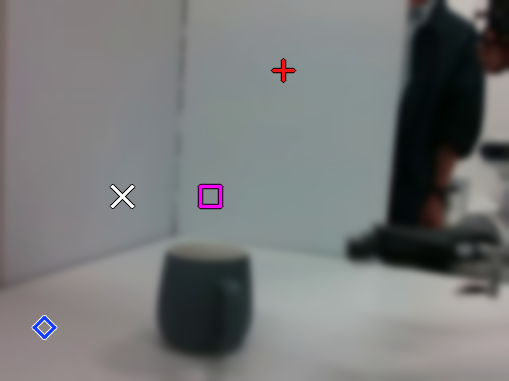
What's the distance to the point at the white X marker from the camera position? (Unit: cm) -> 78.0
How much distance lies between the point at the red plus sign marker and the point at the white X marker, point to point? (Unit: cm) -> 35.3
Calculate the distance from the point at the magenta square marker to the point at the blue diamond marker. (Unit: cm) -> 47.8
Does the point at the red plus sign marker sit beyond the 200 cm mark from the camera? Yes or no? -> no
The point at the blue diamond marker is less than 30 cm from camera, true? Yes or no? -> no
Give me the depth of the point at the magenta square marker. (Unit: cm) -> 93.0
